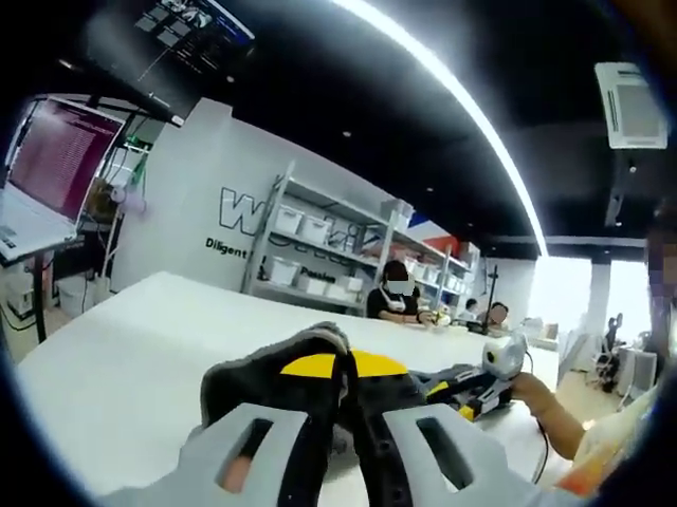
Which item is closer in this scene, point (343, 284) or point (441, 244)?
point (343, 284)

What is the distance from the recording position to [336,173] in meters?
3.235

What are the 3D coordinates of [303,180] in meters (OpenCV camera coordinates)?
(-0.536, -1.009, 2.939)

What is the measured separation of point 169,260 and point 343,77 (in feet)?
8.969

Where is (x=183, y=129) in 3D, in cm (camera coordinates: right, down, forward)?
(-191.5, -150.2, 189.2)

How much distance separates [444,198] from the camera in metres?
3.555

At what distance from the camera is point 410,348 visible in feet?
2.715

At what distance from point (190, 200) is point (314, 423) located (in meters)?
2.802

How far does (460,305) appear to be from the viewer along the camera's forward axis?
464.1 cm

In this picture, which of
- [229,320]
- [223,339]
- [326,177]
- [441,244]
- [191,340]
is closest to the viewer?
[191,340]

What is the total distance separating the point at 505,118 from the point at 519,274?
4.690m

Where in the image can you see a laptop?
(48, 158)

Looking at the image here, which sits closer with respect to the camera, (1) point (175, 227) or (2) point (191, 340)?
(2) point (191, 340)

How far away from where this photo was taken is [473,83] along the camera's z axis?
4.624 ft

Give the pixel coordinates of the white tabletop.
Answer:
(116, 348)

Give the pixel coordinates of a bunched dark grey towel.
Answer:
[264, 369]

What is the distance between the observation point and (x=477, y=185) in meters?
2.936

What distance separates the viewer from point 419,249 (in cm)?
379.5

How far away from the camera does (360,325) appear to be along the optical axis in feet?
3.615

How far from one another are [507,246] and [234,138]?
6.160 meters
